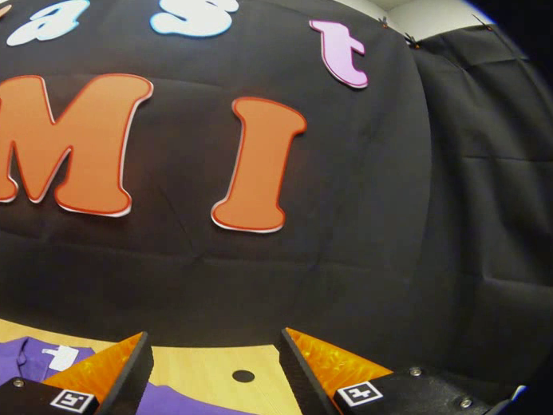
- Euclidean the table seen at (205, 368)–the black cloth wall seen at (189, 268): 283mm
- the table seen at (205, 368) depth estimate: 470mm
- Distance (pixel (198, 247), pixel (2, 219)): 438mm
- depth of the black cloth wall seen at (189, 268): 489mm
